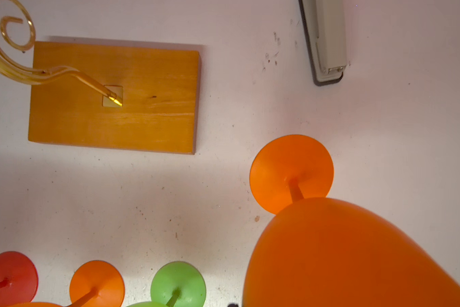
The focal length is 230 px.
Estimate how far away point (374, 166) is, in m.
0.298
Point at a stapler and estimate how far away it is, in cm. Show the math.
Location: (322, 39)
Endpoints: (304, 34), (344, 27)
Size in pixels = sqrt((344 - 304)^2 + (34 - 27)^2) = 41 px
True size: about 5.2 cm
Distance = focal length * true size / size in pixels = 230 * 5.2 / 41 = 29.2 cm
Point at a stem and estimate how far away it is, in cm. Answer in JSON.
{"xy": [173, 299], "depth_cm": 29.1}
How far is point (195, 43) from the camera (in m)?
0.305
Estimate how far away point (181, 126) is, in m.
0.285
